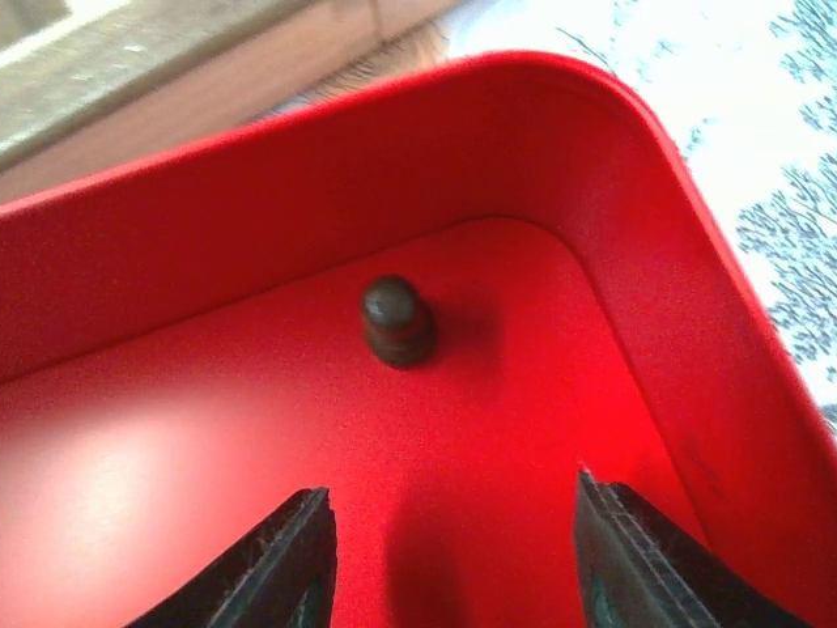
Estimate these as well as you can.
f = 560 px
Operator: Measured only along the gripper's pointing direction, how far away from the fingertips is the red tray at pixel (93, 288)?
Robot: Approx. 0.016 m.
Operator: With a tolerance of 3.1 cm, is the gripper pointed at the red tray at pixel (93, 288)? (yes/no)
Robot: no
